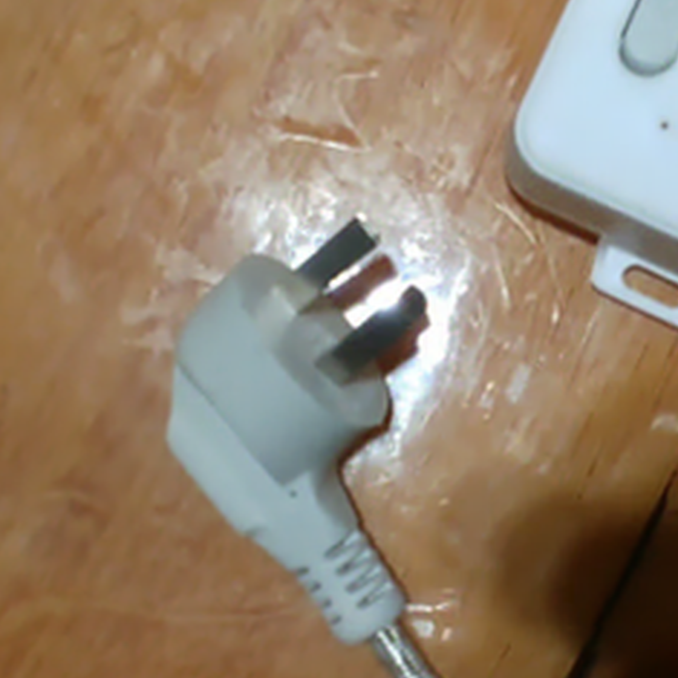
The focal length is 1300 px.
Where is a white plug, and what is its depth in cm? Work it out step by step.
Pixel: (278, 382)
Edges: (172, 418), (367, 433)
Size in the image = √((367 - 172)² + (433 - 418)²) = 196 px
Physical size ≈ 3.4 cm
Distance = focal length × physical size / size in the image = 1300 × 3.4 / 196 = 22.6 cm
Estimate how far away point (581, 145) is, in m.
0.214
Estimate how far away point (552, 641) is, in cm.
24.7
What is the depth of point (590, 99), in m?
0.214
